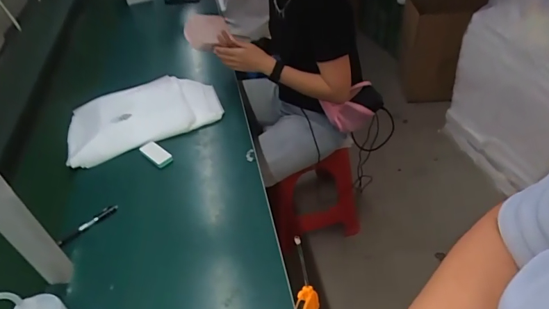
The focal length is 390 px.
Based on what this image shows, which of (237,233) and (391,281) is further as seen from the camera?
(391,281)

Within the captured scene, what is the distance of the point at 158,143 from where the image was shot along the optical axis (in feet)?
3.317

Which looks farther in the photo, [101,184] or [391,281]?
[391,281]

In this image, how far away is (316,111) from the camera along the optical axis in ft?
4.065

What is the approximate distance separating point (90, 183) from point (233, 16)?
121.4cm

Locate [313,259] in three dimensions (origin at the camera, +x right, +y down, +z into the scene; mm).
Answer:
(155, 413, 1559)

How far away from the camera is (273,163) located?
3.852ft

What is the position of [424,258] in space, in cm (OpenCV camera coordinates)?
(63.3, 43.7, 166.1)

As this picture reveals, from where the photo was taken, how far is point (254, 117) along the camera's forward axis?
54.66 inches

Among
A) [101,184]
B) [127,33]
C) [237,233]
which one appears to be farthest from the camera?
[127,33]

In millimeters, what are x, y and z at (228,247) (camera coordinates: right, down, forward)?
(-94, 190, 807)

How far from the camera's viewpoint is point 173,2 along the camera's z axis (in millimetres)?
1950

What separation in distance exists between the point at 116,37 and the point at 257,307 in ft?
4.012

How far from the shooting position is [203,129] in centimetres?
106.4

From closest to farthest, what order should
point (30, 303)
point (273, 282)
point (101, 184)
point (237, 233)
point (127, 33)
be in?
point (30, 303), point (273, 282), point (237, 233), point (101, 184), point (127, 33)

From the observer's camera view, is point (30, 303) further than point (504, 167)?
No

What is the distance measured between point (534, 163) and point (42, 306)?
160.8cm

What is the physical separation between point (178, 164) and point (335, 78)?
1.573 ft

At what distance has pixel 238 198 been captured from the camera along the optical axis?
90.0 centimetres

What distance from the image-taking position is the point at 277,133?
1182 millimetres

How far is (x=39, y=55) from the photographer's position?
159.2 cm

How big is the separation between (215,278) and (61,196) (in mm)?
409

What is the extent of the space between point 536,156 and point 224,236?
1.256 metres
